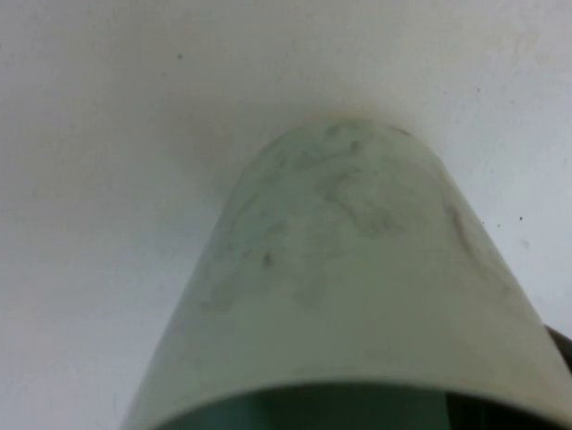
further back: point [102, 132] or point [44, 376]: Point [44, 376].
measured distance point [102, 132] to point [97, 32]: 1 inch.
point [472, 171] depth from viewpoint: 6 inches.
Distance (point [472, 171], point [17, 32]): 5 inches.
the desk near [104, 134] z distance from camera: 6 inches.
